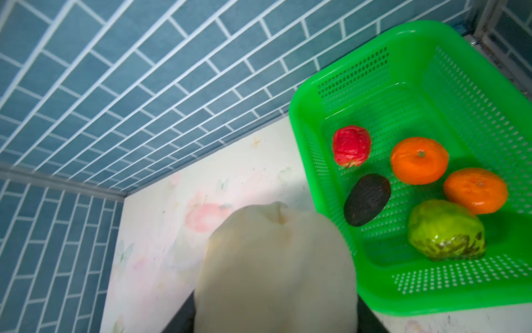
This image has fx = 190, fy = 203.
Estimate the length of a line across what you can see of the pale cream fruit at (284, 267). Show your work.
True size ~ 5.8 cm
Edge pixels: (201, 267), (354, 267)
Apparent size = 354 - 201 = 153 px
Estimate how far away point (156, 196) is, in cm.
68.8
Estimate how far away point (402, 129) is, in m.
0.354
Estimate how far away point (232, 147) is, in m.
0.571
